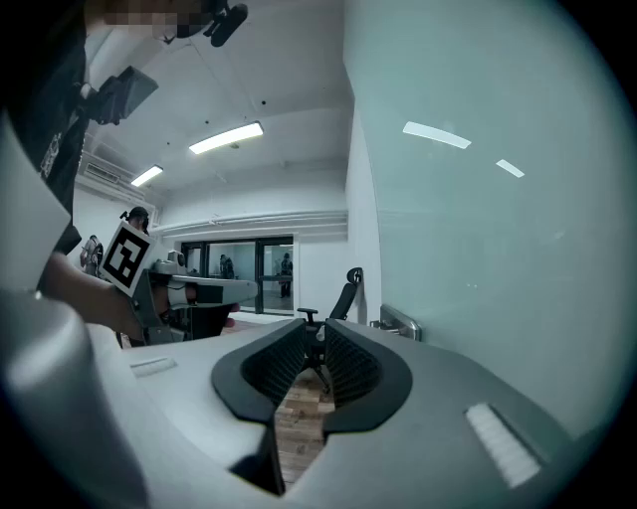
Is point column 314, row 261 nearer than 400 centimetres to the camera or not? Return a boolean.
true
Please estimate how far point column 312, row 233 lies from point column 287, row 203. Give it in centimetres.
70.3 centimetres
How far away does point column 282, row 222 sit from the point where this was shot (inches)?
100.7 inches
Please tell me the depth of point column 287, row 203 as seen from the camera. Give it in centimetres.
259.2 centimetres
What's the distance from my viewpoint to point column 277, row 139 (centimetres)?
214.2 centimetres
